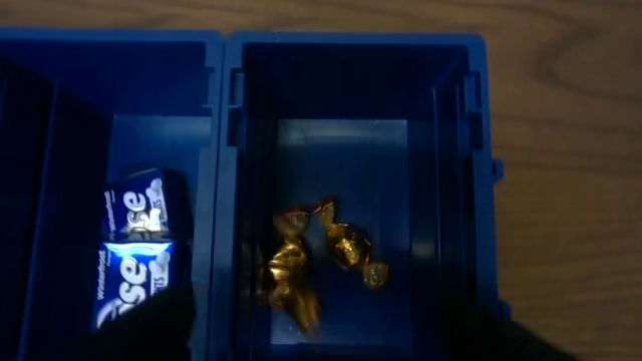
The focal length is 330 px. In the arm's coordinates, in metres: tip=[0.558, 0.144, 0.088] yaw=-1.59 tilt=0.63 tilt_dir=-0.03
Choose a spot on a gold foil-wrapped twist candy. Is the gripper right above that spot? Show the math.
Gold foil-wrapped twist candy: at (293, 299)
Going straight down, the gripper lands at: (319, 258)
Error right in the image ≈ -0.014 m
Error up in the image ≈ -0.022 m
Image right, in the arm's axes = (cos(yaw), sin(yaw)) = (cos(-1.59), sin(-1.59)) = (-0.019, -1.000)
Image up, in the arm's axes = (-sin(yaw), cos(yaw)) = (1.000, -0.019)
Move = error right · image right + error up · image up = -0.014 · (-0.019, -1.000) + (-0.022) · (1.000, -0.019) = (-0.022, 0.014) m
Target = tip + move = (0.558, 0.144) + (-0.022, 0.014) = (0.536, 0.158) m
Distance to move = √((-0.022)² + 0.014²) = 0.026 m
Lined up (within 0.02 m)? 0.026 ≥ 0.02, so no
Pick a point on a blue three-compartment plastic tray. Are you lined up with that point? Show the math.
Blue three-compartment plastic tray: at (291, 116)
Going straight down, the gripper lands at: (319, 258)
Error right in the image ≈ -0.019 m
Error up in the image ≈ 0.083 m
Image right, in the arm's axes = (cos(yaw), sin(yaw)) = (cos(-1.59), sin(-1.59)) = (-0.019, -1.000)
Image up, in the arm's axes = (-sin(yaw), cos(yaw)) = (1.000, -0.019)
Move = error right · image right + error up · image up = -0.019 · (-0.019, -1.000) + 0.083 · (1.000, -0.019) = (0.083, 0.017) m
Target = tip + move = (0.558, 0.144) + (0.083, 0.017) = (0.641, 0.161) m
Distance to move = √(0.083² + 0.017²) = 0.085 m
Lined up (within 0.02 m)? 0.085 ≥ 0.02, so no
